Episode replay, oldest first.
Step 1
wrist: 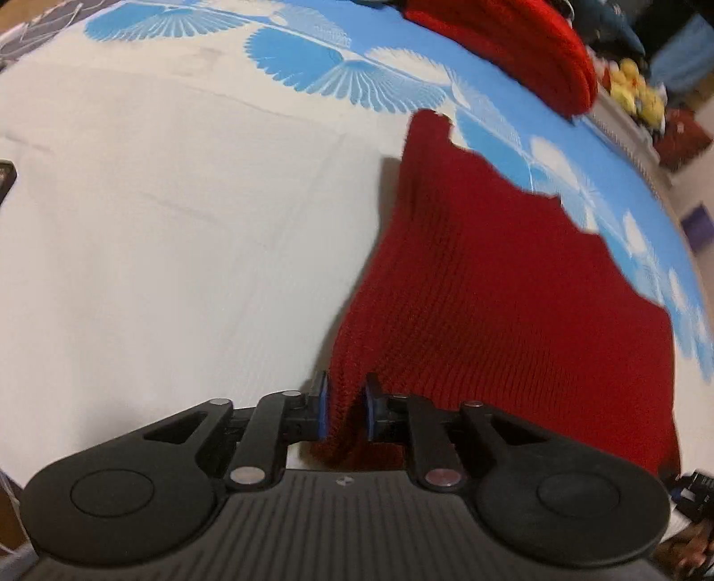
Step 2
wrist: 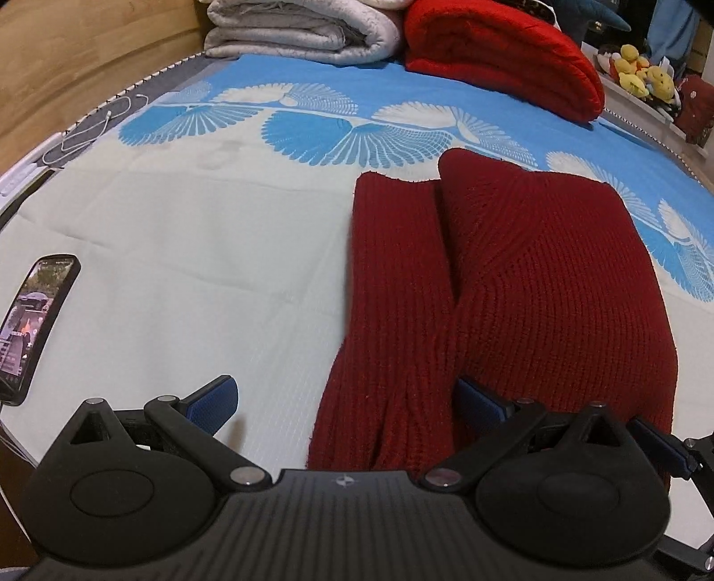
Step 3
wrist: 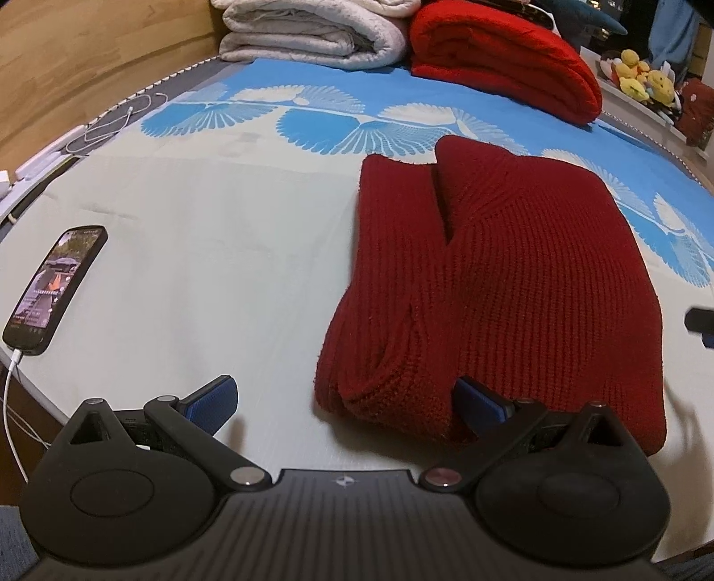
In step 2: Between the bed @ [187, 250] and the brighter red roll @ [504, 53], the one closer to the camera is the bed.
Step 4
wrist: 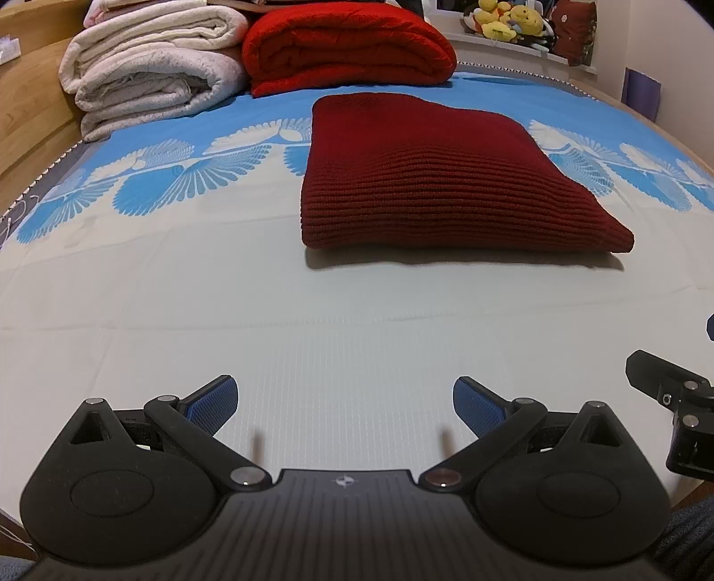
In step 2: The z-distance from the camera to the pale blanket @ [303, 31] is 63 centimeters.
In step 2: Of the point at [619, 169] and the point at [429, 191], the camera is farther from the point at [619, 169].
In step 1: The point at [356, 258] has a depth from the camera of 22 centimeters.
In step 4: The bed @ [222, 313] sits 25 centimeters from the camera.
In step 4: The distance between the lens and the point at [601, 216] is 24 centimeters.
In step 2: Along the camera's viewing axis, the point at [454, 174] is 23 centimeters out.
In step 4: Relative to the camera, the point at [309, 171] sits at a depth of 27 centimeters.
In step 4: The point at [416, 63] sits 71 centimeters from the camera.
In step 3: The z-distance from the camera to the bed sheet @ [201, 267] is 26 centimeters.
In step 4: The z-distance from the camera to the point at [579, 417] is 8 centimeters.
